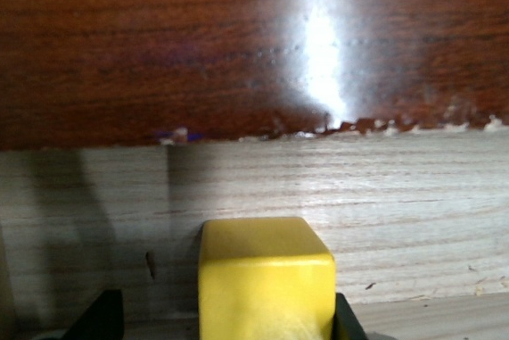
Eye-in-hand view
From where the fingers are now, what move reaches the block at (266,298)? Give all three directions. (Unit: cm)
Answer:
right: 1.6 cm, up: 2.0 cm, back: 3.7 cm
